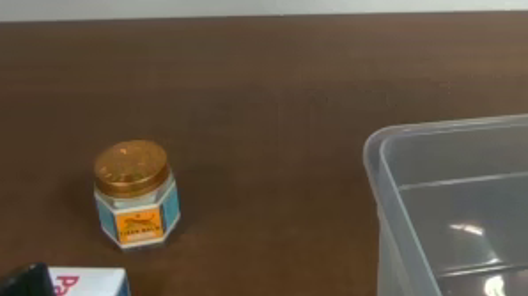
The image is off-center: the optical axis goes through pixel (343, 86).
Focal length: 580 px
<question>Compute the position of the small jar relative to the camera in inches. Axis convention: x right, y down, z forward.</question>
<answer>(-4.3, 2.3, 12.0)</answer>
